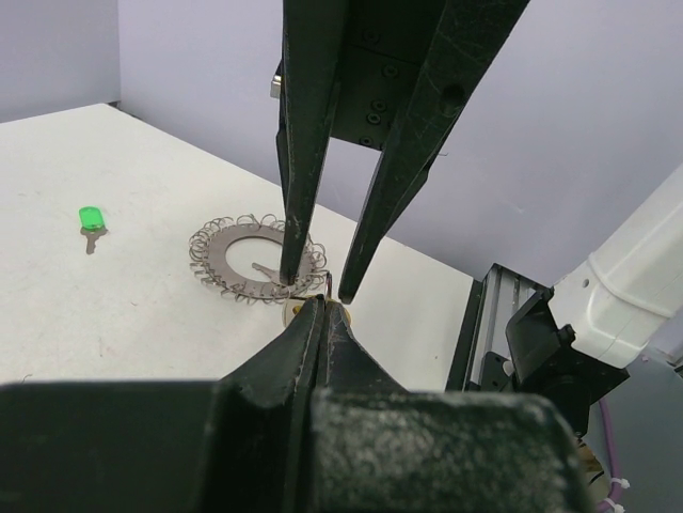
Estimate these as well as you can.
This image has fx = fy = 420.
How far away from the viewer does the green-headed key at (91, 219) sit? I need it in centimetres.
48.0
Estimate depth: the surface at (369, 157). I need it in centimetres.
64.4
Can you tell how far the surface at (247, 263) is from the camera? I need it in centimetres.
50.4
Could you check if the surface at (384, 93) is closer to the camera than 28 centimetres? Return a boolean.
True
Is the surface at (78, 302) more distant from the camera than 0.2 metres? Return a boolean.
True
